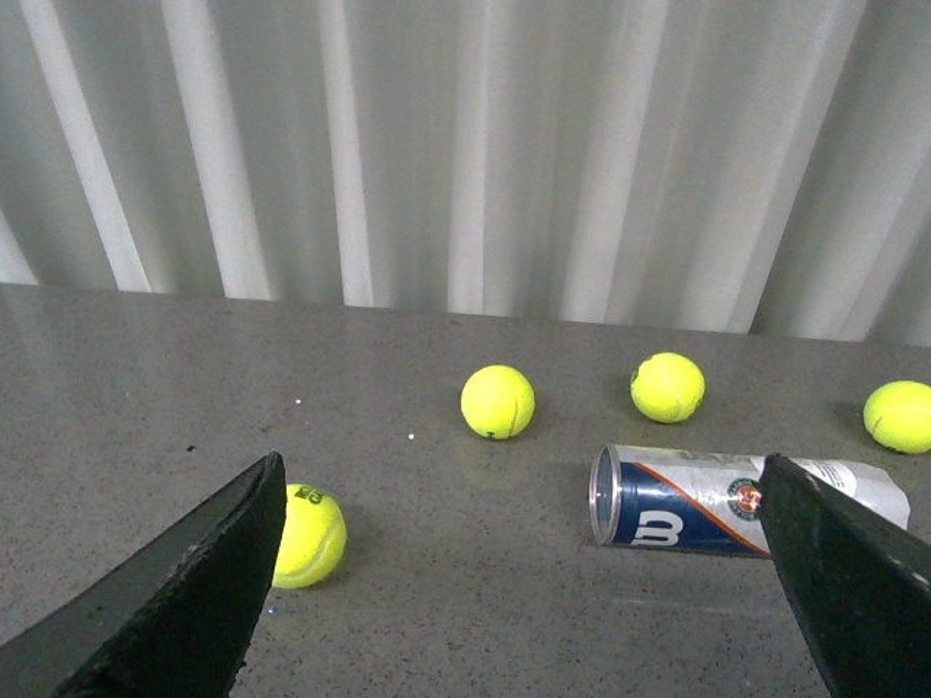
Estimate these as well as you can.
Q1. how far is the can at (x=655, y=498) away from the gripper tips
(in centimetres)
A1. 31.7

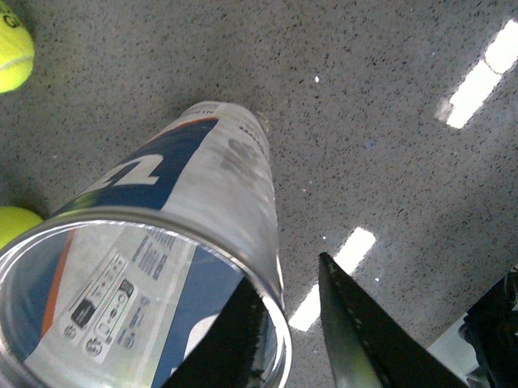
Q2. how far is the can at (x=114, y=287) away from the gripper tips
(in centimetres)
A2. 8.5

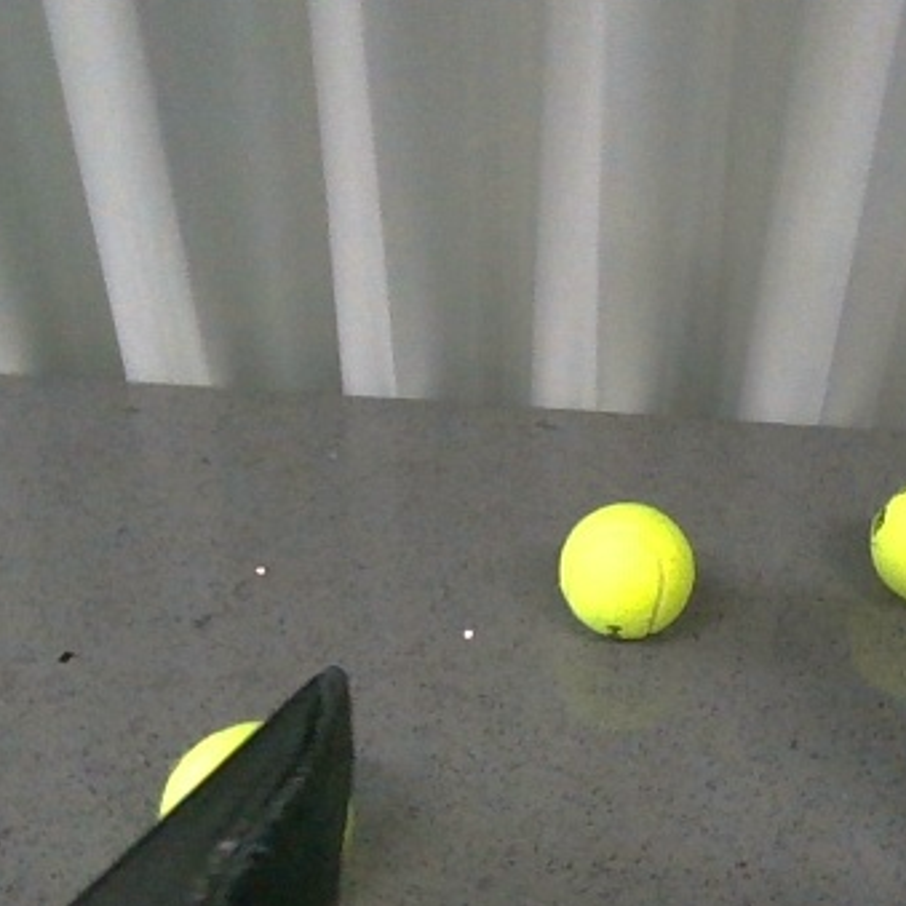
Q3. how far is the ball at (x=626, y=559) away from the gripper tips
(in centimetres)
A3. 40.6

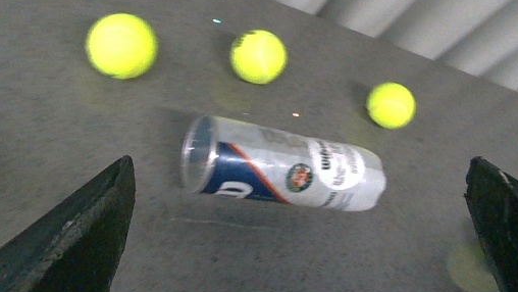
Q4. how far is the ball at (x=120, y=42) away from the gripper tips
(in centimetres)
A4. 33.2

